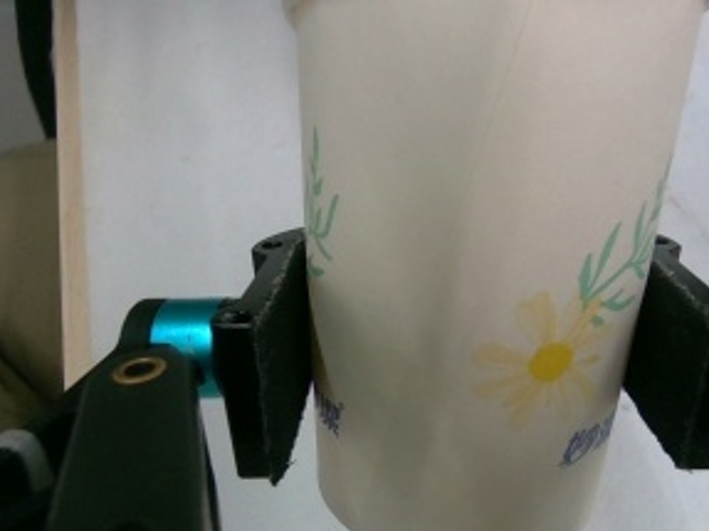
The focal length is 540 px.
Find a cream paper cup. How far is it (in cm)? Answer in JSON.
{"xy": [492, 107], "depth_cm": 5.7}
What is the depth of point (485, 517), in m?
0.074
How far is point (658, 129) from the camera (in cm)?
6.4
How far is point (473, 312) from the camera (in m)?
0.065
